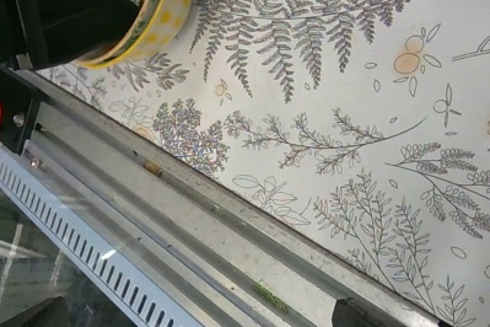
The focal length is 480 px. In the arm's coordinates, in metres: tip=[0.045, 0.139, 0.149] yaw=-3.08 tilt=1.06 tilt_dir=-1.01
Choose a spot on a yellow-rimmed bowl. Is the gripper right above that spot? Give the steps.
Yellow-rimmed bowl: pixel (150, 36)
Where the gripper would land: (379, 263)
Gap right in the picture ~ -0.128 m
Gap up in the picture ~ 0.142 m
Picture right, in the arm's axes = (cos(yaw), sin(yaw)) = (cos(-3.08), sin(-3.08)) = (-0.998, -0.062)
Picture up, in the arm's axes = (-sin(yaw), cos(yaw)) = (0.062, -0.998)
Move = gap right * picture right + gap up * picture up = -0.128 * (-0.998, -0.062) + 0.142 * (0.062, -0.998) = (0.137, -0.134) m
Goal = tip + move = (0.045, 0.139) + (0.137, -0.134) = (0.182, 0.005) m
Distance to move = sqrt(0.137**2 + (-0.134)**2) = 0.192 m
Lined up (within 0.02 m)? 0.192 >= 0.02, so no
